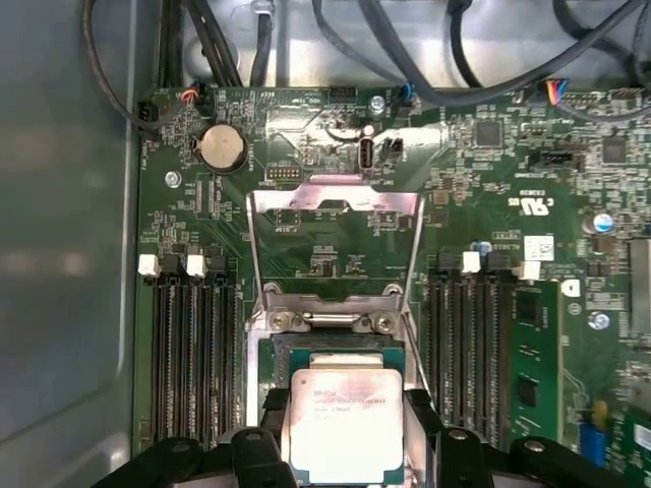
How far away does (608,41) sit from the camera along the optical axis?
7.03 inches

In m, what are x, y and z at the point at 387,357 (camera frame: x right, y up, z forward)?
(0.025, -0.043, 0.158)

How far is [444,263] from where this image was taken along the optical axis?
16.9 centimetres

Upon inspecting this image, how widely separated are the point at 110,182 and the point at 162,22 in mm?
95

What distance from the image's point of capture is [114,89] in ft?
0.557

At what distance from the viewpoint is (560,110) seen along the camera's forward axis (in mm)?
186

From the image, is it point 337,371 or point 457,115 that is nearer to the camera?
point 337,371

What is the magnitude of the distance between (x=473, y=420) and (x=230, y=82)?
0.643 feet

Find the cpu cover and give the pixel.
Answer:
[337,194]

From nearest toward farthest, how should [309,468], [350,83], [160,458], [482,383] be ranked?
[160,458] < [309,468] < [482,383] < [350,83]

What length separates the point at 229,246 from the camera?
0.609 feet

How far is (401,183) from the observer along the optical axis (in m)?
0.186

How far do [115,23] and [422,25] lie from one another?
0.143 metres

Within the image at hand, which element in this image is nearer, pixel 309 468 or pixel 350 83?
pixel 309 468

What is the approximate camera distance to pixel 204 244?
0.186m

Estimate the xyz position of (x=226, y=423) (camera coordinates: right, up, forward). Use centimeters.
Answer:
(-4.3, -7.8, 18.0)

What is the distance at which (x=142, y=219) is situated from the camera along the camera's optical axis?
0.187 metres

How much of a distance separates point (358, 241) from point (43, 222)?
12.0 cm
